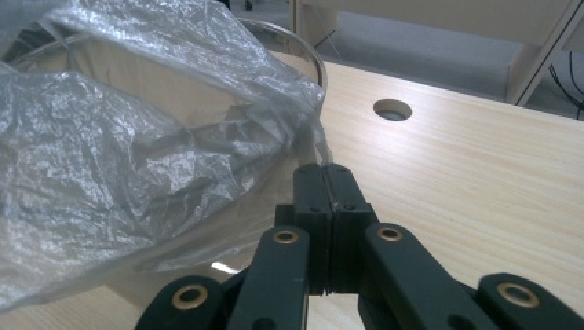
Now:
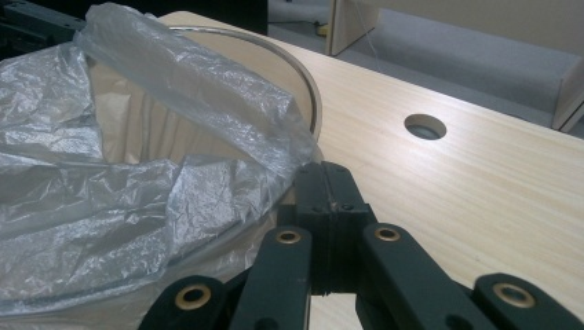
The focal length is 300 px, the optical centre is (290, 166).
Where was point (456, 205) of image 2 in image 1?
[428, 175]
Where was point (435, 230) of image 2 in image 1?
[412, 198]
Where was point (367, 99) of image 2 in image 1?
[336, 90]
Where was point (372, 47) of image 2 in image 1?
[335, 48]
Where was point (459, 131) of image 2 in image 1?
[423, 111]
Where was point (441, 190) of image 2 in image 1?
[413, 163]
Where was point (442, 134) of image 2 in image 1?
[409, 115]
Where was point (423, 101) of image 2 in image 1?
[388, 87]
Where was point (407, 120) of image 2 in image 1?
[375, 105]
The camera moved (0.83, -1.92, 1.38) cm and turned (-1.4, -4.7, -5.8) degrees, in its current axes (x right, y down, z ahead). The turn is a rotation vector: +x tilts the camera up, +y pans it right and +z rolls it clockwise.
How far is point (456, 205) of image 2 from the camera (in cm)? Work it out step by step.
Same point in image 1: (428, 175)
Lens distortion: small
With the camera's turn undone = (428, 175) rotated by (1.4, 4.7, 5.8) degrees = (458, 184)
Shift in y = 184 - 205 = -21 px
Pixels from centre = 184 - 166 = 18 px
Depth = (focal length * move down - pixels from centre * move ahead) / shift = (300 * (-1.92) - 18 * 1.38) / (-21) = (-576 - 24.84) / (-21) = -600.84 / (-21) = 28.6 cm
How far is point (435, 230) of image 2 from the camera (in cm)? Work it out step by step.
Same point in image 1: (412, 198)
Lens distortion: small
With the camera's turn undone = (412, 198) rotated by (1.4, 4.7, 5.8) degrees = (438, 206)
Shift in y = 206 - 230 = -24 px
Pixels from centre = 206 - 166 = 40 px
Depth = (focal length * move down - pixels from centre * move ahead) / shift = (300 * (-1.92) - 40 * 1.38) / (-24) = (-576 - 55.2) / (-24) = -631.2 / (-24) = 26.3 cm
